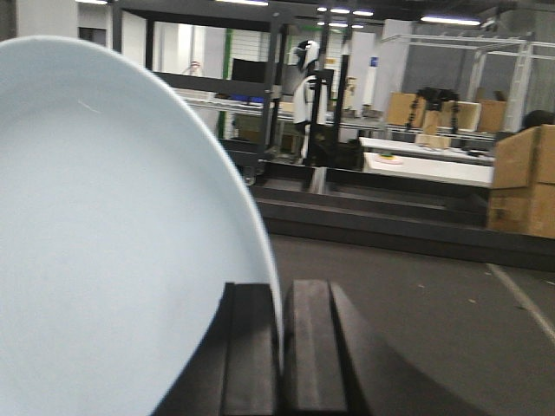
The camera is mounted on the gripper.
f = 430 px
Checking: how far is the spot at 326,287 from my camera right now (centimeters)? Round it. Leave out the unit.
11

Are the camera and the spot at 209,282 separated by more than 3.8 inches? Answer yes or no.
Yes.

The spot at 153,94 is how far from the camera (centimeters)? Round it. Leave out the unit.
13

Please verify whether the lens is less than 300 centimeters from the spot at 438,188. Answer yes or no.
Yes.

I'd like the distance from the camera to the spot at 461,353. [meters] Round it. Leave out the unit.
0.67

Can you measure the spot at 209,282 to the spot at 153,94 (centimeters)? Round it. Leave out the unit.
6

